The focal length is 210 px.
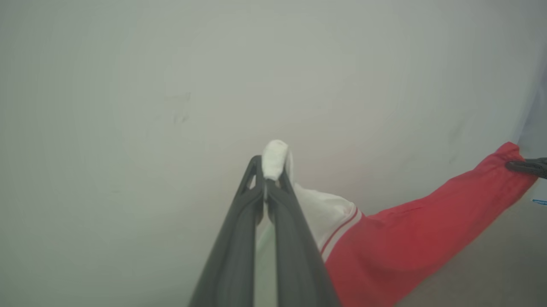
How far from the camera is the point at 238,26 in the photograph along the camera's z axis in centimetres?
30.2

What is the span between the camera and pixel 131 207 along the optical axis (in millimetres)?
321

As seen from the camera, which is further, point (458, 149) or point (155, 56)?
point (458, 149)

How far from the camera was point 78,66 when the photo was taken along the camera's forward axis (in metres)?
0.252

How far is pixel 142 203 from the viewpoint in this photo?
0.325m

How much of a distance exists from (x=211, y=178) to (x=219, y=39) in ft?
0.707

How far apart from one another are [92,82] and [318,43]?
333 mm

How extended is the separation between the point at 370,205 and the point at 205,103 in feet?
1.426

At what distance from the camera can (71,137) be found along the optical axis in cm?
27.0

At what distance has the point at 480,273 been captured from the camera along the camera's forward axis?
0.995ft

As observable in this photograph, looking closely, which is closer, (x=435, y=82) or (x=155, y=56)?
(x=155, y=56)

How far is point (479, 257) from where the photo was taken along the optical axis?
1.097 feet

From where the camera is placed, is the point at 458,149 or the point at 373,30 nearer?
the point at 373,30

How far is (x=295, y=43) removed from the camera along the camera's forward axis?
33.3 centimetres

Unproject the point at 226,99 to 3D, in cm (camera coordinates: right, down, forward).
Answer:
(-7.3, -7.2, 32.2)

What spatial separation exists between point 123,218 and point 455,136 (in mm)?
751

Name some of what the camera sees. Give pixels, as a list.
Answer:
- jersey [406, 238]

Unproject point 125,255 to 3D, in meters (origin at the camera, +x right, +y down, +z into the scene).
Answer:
(-0.248, 0.185, 0.339)
